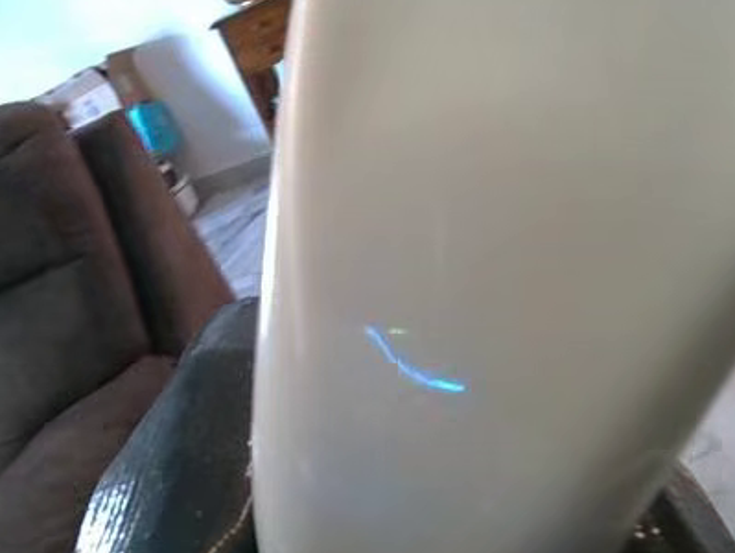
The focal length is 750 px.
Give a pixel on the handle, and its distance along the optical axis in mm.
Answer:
(483, 260), 63 mm

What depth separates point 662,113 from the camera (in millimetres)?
60

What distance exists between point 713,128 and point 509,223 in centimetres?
1.6

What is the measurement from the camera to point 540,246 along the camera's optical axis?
0.06m

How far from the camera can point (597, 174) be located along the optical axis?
2.40 inches

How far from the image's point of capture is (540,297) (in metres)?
0.06

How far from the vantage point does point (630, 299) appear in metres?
0.06

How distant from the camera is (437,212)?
63 millimetres

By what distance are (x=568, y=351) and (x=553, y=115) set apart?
0.75 inches

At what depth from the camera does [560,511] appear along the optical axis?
6.6cm

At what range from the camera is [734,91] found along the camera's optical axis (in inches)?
2.36

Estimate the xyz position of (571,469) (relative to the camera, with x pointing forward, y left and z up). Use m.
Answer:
(0.065, -0.017, -0.017)

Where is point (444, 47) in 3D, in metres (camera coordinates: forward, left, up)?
(0.059, -0.006, 0.017)
